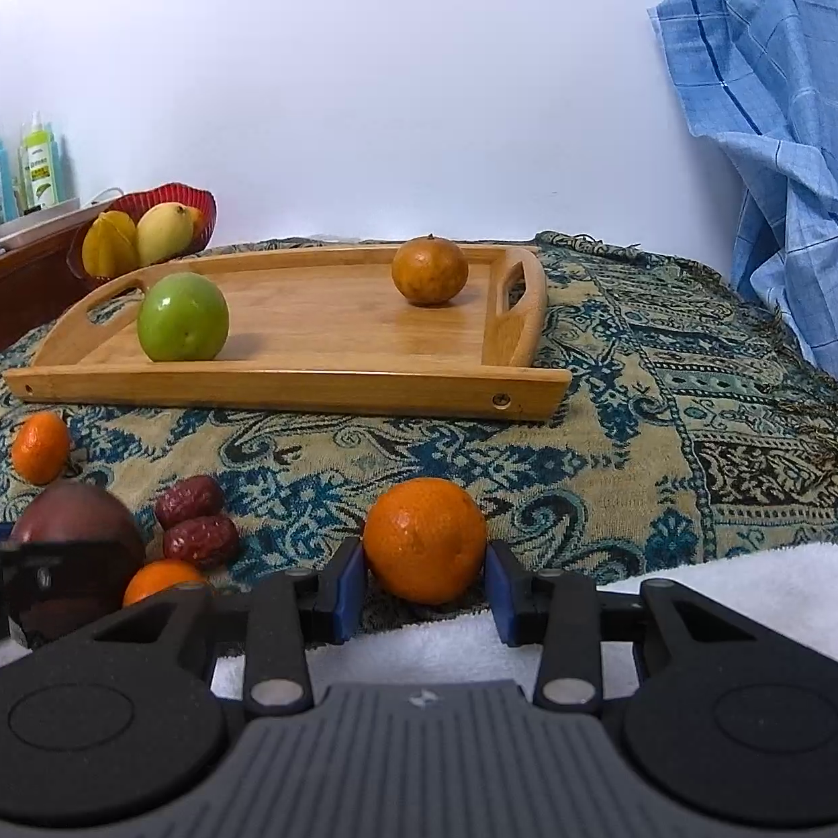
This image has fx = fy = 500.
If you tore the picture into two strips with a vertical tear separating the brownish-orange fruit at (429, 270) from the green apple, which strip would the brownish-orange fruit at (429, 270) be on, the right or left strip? Right
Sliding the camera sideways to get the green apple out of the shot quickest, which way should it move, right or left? Right
